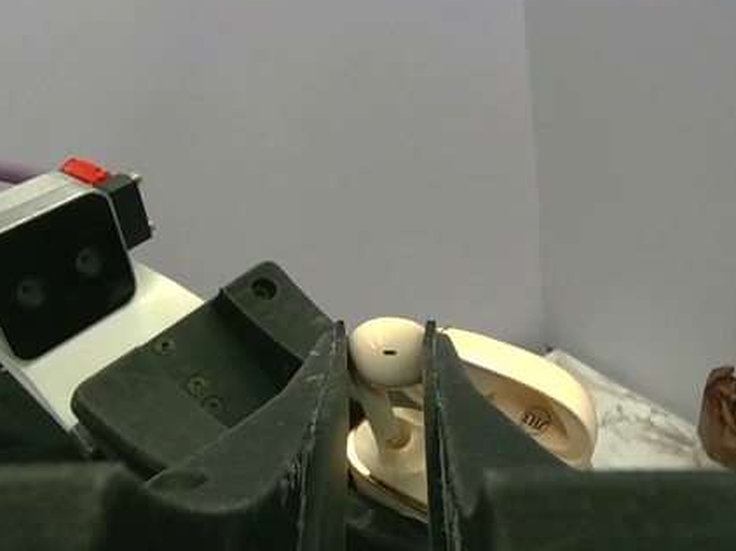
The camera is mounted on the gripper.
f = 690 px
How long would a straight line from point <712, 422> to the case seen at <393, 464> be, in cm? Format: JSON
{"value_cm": 61.3}
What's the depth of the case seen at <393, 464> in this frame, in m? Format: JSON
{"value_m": 0.158}
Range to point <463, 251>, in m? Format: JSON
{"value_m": 0.908}
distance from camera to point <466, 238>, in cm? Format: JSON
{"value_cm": 90.2}
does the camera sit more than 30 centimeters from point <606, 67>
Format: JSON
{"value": true}
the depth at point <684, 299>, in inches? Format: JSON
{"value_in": 30.6}
